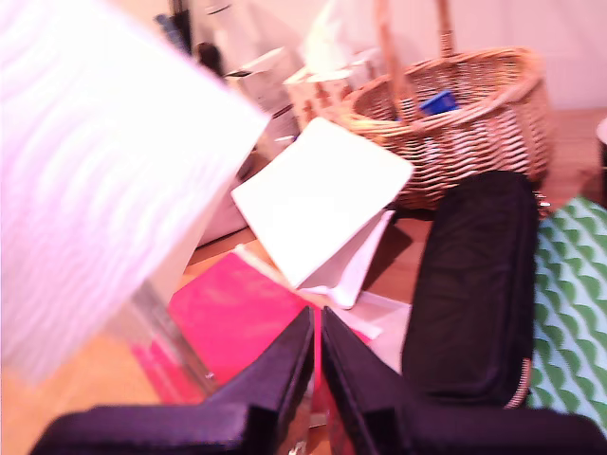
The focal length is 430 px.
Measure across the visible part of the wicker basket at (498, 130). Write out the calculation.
Real size ≈ 21.2 cm
Edges: (341, 104), (548, 104)
Size in pixels = 548 - 341 = 207 px
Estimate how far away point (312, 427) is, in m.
0.32
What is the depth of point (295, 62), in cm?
66.5
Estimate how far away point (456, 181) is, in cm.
42.2
